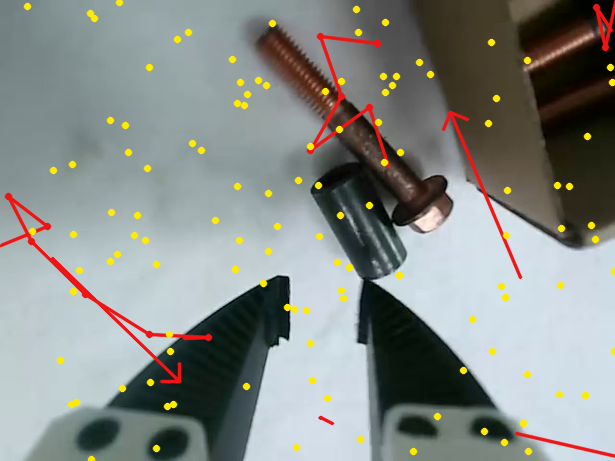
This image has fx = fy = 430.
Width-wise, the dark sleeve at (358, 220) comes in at 17 millimetres.
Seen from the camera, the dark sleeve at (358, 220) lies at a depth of 130 millimetres.
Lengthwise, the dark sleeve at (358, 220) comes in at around 38 millimetres.
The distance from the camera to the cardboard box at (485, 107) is 110 millimetres.
